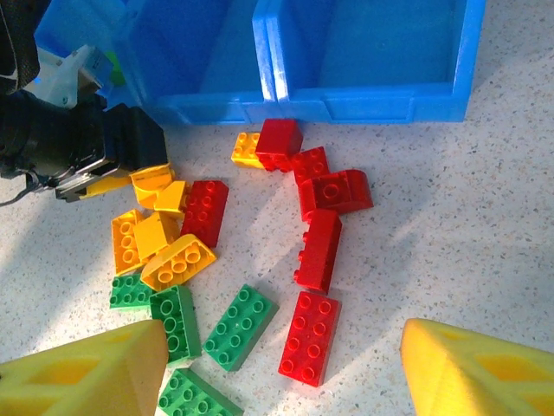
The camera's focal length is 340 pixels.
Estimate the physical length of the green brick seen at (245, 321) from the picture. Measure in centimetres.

I make the green brick seen at (245, 321) about 6 cm.

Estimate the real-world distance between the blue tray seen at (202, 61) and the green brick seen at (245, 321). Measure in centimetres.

About 32 cm, straight-line.

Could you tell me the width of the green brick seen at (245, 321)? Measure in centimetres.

3 cm or so.

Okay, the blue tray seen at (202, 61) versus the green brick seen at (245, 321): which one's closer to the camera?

Closer: the green brick

